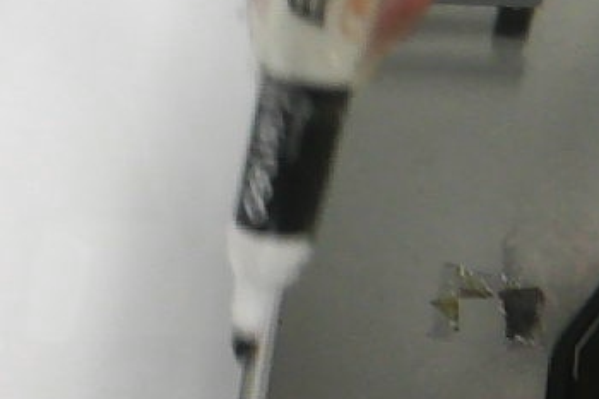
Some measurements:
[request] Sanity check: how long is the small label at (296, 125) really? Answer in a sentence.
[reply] Lengthwise, the small label at (296, 125) comes in at around 2.3 cm.
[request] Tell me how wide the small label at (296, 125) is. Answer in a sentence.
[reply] The estimated width of the small label at (296, 125) is 1.3 cm.
